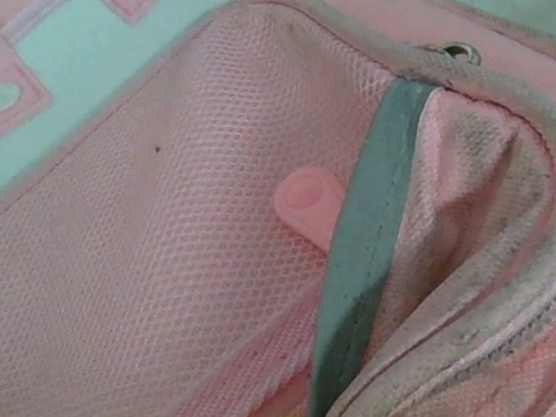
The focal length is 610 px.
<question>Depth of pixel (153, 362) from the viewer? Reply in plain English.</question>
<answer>Measured from the camera, pixel (153, 362) is 128 millimetres away.</answer>
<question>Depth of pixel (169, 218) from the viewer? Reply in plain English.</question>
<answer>Measured from the camera, pixel (169, 218) is 135 millimetres away.</answer>
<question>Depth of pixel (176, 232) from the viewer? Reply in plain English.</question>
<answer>Measured from the camera, pixel (176, 232) is 133 millimetres away.</answer>
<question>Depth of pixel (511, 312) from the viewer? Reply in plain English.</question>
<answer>Measured from the camera, pixel (511, 312) is 78 millimetres away.</answer>
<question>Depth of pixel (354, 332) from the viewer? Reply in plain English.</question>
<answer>Measured from the camera, pixel (354, 332) is 85 millimetres away.</answer>
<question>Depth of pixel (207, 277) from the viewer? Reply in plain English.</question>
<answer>Measured from the camera, pixel (207, 277) is 126 millimetres away.</answer>
